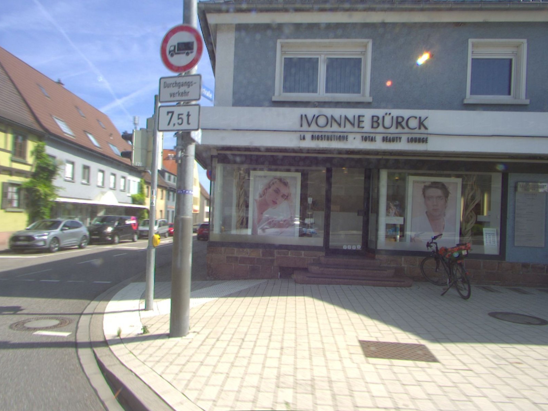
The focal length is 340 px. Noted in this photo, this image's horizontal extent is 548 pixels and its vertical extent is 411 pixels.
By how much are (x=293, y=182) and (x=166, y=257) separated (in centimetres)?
864

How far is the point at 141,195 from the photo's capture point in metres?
35.4

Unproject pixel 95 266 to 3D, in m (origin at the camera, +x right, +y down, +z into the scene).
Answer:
(-6.12, 2.00, 11.32)

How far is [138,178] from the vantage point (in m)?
34.9

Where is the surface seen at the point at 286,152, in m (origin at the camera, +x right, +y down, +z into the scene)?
(0.31, -1.26, 8.43)

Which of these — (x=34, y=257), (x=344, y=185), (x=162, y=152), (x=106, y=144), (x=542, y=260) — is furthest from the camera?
(x=106, y=144)

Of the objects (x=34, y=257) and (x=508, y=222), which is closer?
(x=508, y=222)

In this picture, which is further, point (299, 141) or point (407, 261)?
point (407, 261)

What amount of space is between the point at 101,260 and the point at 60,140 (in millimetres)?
12701

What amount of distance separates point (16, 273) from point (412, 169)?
35.5ft

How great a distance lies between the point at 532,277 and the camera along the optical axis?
771cm

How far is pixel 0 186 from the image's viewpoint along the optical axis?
1749 centimetres

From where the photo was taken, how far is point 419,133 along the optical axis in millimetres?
7050

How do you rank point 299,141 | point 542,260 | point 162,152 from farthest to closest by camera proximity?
1. point 542,260
2. point 299,141
3. point 162,152

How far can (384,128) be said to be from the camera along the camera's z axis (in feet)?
23.4

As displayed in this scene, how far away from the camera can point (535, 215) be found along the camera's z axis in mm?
7818

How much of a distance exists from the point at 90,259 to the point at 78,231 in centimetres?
531

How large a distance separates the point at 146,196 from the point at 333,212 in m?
30.3

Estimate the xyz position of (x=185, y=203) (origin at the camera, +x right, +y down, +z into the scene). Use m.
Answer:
(-13.38, -0.31, 50.20)

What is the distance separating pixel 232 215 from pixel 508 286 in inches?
304

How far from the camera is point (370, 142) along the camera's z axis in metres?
7.10

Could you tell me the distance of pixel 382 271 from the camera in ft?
25.0

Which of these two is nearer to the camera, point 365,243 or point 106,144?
point 365,243
